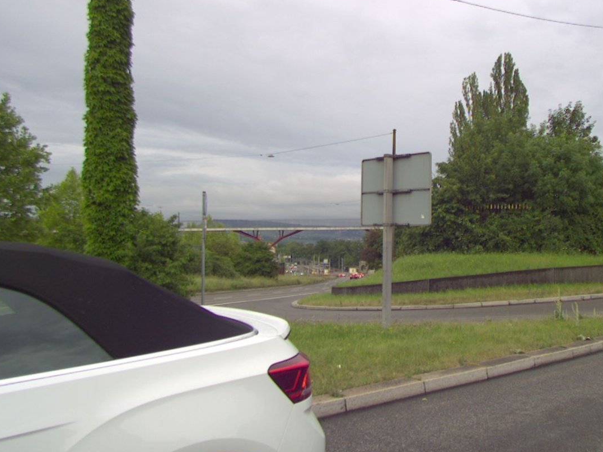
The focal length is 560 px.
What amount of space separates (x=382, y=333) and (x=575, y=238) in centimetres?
2406

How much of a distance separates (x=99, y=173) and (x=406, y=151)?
687 centimetres

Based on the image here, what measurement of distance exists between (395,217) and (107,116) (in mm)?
6871

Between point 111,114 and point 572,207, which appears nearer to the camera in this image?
point 111,114

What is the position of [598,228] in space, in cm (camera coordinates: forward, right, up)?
(2953, 1658, -11)

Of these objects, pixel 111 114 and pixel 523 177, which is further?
pixel 523 177

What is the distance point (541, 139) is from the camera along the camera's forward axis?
3336 centimetres

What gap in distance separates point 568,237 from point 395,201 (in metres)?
21.0

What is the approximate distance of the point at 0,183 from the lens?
94.7ft

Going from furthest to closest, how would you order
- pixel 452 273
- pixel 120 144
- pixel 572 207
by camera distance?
1. pixel 572 207
2. pixel 452 273
3. pixel 120 144

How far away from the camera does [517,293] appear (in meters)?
20.4

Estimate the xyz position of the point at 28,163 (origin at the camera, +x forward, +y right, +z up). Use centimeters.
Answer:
(2965, -1364, 301)

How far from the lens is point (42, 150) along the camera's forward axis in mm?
30504

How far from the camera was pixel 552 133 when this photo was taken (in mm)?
33657

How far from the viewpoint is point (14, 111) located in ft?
101

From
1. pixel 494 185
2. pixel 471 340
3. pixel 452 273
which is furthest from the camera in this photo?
pixel 494 185

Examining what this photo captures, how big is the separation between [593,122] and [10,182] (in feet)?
108

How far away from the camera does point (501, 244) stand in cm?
2980

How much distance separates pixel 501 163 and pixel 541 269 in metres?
10.0

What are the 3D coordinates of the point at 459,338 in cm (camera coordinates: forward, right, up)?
(867, 256, -175)

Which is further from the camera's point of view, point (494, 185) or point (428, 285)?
point (494, 185)

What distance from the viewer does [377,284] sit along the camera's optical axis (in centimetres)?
2517

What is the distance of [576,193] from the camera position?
29.0 metres
